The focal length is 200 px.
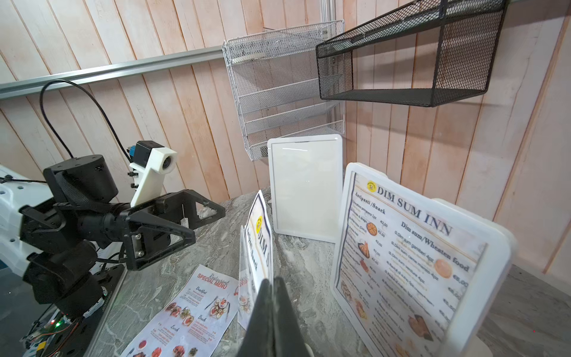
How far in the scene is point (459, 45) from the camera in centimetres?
31.7

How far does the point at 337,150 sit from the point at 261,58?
31.0cm

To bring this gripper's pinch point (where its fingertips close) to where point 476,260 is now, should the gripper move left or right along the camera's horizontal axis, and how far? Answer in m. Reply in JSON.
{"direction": "right", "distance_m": 0.150}

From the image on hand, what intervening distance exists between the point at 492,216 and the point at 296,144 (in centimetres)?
39.4

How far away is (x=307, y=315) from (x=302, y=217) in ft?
0.62

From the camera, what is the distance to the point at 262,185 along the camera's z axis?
30.70 inches

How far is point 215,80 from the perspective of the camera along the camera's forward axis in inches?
24.38

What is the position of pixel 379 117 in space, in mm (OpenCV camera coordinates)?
(301, -156, 570)

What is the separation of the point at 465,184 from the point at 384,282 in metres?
0.33

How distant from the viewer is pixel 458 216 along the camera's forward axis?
155 millimetres

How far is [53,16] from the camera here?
18.90 inches

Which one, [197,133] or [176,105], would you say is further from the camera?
[197,133]

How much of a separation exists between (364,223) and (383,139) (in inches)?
16.20

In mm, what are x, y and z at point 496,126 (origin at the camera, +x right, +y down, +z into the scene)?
(385, -80, 343)

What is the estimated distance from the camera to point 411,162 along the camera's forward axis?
20.07 inches

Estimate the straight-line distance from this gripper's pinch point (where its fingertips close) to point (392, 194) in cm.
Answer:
17.4

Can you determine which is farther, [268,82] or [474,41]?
[268,82]

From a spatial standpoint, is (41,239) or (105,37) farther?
(105,37)

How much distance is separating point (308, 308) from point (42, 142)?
0.79m

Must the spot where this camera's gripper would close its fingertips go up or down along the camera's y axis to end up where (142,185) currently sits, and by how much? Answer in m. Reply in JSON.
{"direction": "up", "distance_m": 0.039}

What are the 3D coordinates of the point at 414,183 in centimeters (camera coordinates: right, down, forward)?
(36.4, 1.7, 51.5)

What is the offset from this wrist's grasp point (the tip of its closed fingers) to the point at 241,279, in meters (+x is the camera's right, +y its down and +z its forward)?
(-0.065, 0.143, 0.305)

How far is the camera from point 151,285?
0.43 metres

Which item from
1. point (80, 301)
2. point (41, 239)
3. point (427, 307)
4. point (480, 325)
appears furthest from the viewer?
point (80, 301)

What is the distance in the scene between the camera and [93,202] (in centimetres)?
26.8

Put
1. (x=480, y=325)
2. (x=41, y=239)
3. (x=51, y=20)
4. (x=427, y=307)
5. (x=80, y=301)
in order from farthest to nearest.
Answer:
(x=51, y=20) > (x=80, y=301) > (x=41, y=239) > (x=427, y=307) > (x=480, y=325)

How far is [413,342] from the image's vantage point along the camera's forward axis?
208 millimetres
